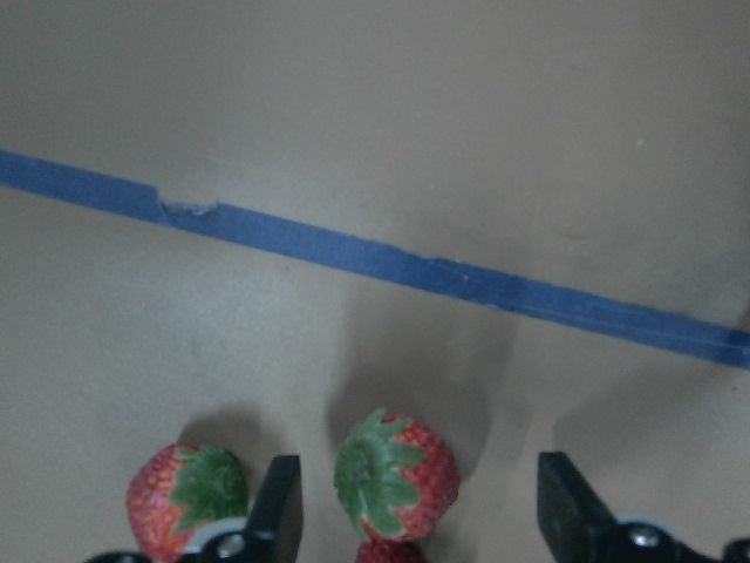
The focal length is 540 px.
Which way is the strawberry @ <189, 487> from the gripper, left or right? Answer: left
